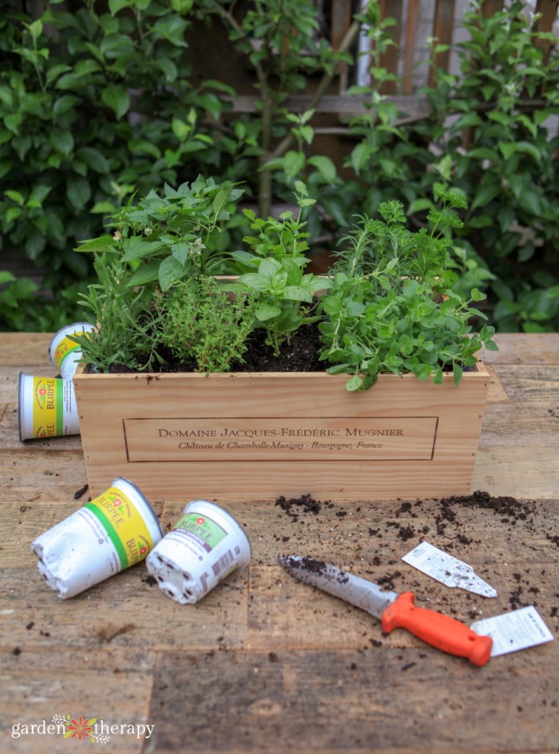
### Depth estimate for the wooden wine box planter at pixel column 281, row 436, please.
1217 millimetres

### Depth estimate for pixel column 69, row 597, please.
1090 millimetres

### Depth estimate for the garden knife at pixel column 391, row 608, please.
1061 millimetres

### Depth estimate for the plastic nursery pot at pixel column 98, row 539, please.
1084 millimetres

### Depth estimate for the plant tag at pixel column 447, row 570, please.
1134 millimetres

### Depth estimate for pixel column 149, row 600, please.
1093 millimetres

